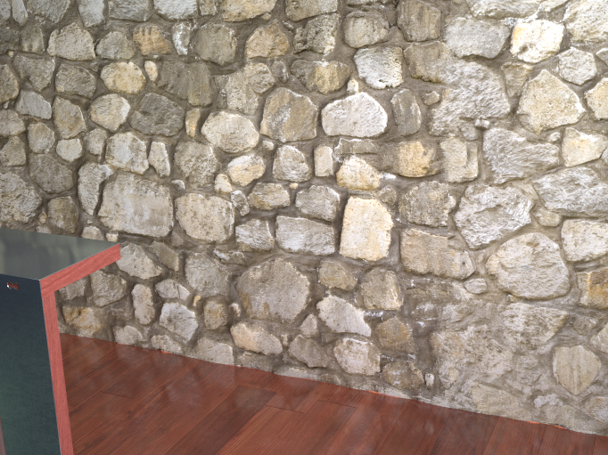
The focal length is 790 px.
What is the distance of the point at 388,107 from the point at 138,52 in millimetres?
916

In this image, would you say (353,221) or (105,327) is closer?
(353,221)

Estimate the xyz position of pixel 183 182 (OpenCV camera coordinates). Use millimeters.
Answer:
(-422, -160, 2758)

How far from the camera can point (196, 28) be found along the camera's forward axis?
2583mm

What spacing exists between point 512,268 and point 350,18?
0.89 metres

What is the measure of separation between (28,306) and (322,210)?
1094 millimetres

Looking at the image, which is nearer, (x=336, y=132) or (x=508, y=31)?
(x=508, y=31)

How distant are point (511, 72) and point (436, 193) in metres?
0.42

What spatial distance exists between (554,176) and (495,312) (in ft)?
1.52

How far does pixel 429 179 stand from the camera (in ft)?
7.80

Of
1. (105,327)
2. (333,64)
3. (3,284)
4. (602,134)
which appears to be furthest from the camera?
(105,327)

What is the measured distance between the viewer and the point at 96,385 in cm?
277

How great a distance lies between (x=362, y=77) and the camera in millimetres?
2370

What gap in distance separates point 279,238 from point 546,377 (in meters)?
0.95

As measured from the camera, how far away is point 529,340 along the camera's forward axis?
7.83ft

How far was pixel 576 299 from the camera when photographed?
7.52 feet

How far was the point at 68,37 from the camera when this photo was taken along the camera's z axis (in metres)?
2.80

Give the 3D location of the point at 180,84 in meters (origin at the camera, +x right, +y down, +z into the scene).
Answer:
(-0.42, -0.49, 2.66)

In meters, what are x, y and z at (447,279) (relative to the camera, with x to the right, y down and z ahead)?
(0.44, 0.16, 2.45)

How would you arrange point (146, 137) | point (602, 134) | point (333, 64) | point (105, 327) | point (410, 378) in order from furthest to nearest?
point (105, 327) → point (146, 137) → point (410, 378) → point (333, 64) → point (602, 134)

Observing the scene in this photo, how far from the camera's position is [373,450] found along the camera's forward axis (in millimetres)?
2338

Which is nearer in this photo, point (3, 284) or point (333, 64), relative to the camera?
point (3, 284)

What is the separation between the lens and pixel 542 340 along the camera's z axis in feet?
7.76
